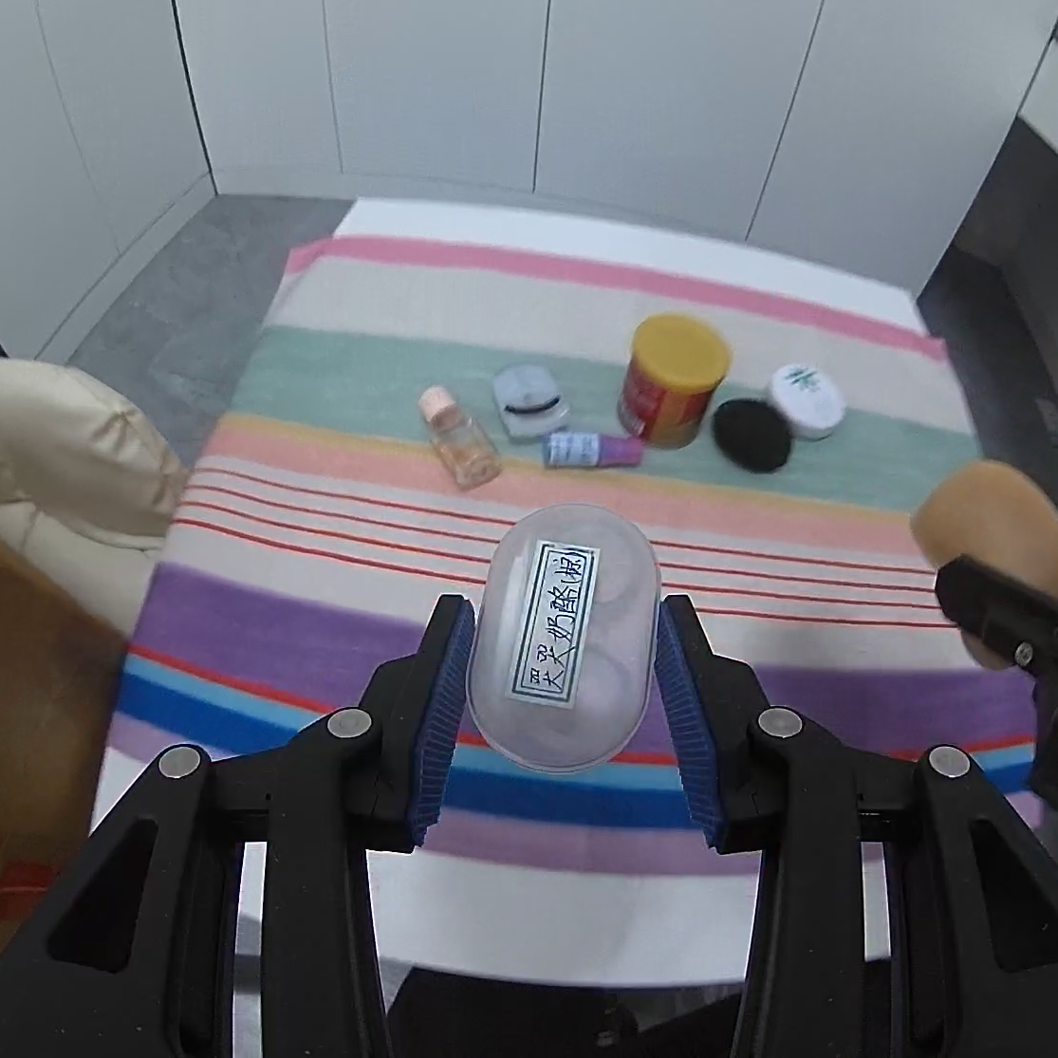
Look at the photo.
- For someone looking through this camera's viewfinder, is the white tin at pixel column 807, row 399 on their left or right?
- right
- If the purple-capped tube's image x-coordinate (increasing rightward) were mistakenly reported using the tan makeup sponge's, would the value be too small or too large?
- too large
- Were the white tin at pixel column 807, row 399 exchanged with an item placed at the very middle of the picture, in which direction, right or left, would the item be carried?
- right
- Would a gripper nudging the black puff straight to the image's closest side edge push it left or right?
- right
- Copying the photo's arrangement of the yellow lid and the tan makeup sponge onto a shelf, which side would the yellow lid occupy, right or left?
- left
